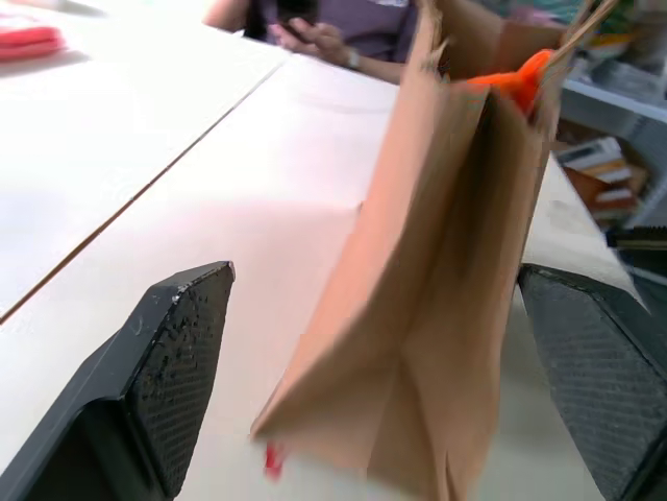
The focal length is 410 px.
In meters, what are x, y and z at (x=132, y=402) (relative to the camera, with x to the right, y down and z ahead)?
(-0.029, 0.022, 0.058)

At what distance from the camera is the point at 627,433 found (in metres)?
0.064

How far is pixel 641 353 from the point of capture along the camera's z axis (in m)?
0.061

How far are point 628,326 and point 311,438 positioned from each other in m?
0.122

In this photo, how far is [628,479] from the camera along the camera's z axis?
0.064 meters

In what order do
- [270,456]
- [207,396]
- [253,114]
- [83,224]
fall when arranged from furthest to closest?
1. [253,114]
2. [83,224]
3. [270,456]
4. [207,396]

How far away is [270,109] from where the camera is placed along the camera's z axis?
0.426 m

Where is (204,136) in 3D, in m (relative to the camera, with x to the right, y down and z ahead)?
(-0.110, -0.098, 0.348)

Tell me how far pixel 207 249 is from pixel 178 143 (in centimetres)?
13.1

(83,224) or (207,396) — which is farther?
(83,224)

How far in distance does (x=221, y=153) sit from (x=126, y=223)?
0.116 meters

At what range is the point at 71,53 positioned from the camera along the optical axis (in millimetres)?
405

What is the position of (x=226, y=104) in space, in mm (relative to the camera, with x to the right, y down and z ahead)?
(-107, -146, 408)

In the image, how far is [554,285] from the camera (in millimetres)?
86

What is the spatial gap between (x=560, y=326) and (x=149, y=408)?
0.256 feet

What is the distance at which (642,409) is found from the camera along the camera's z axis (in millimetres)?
61

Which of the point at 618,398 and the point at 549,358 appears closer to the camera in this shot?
the point at 618,398

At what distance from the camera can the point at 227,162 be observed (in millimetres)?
325

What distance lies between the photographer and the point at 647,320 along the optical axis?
6.7cm

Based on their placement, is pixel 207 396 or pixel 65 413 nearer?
pixel 65 413

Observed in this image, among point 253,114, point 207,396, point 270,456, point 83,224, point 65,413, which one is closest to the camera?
point 65,413

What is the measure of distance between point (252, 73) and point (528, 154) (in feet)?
1.552

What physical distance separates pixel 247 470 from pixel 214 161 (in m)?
0.237
